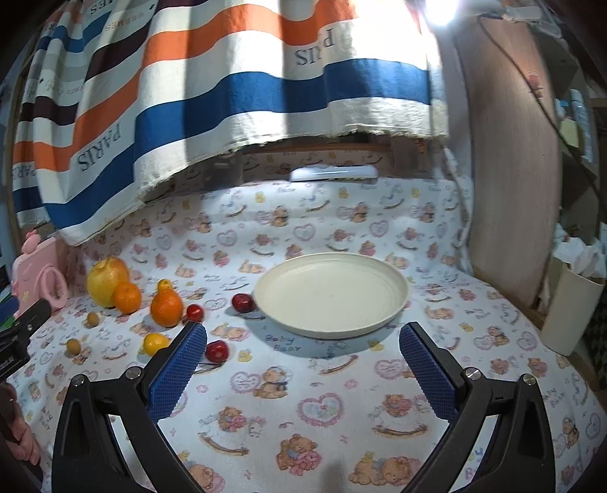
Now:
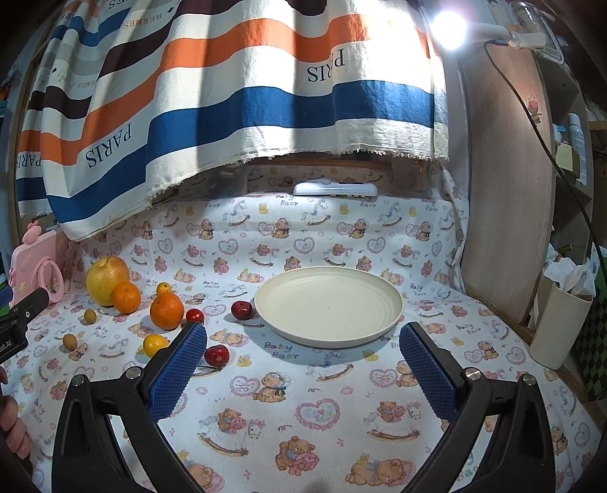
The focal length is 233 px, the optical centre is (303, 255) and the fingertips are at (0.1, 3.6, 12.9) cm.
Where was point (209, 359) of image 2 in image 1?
[209, 355]
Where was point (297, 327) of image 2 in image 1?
[298, 319]
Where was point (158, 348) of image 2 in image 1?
[158, 348]
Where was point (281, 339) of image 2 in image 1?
[283, 332]
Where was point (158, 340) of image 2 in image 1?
[158, 339]
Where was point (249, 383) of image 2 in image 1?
[250, 379]
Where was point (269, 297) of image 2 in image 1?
[270, 288]
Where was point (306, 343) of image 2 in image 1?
[308, 335]
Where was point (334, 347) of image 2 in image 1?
[338, 338]
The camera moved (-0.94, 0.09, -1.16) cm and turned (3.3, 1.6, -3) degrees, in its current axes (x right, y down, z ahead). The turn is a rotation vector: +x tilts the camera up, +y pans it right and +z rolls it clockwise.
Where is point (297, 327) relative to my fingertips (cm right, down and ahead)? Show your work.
In image 1: (298, 319)
Lens distortion: small
With the camera's turn undone = (298, 319) rotated by (-3.3, -1.6, 3) degrees = (288, 333)
Shift in x = 288 - 297 = -9 px, too small to triangulate
Estimated depth ≈ 26.7 cm
Right of the camera ≈ -0.7 cm
Down from the camera ≈ 8.5 cm
Offset = (right, down, depth) - fingertips = (-0.7, 8.5, 26.7) - (0.1, 3.6, 12.9) = (-0.8, 4.9, 13.8) cm
Between the fingers? no
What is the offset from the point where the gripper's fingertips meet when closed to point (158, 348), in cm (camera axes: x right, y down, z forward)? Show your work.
In image 1: (158, 348)
Lens distortion: too large to triangulate
Estimated depth ≈ 19.9 cm
Right of the camera ≈ -15.5 cm
Down from the camera ≈ 9.9 cm
Offset = (right, down, depth) - fingertips = (-15.5, 9.9, 19.9) - (0.1, 3.6, 12.9) = (-15.6, 6.3, 7.0) cm
Between the fingers? no
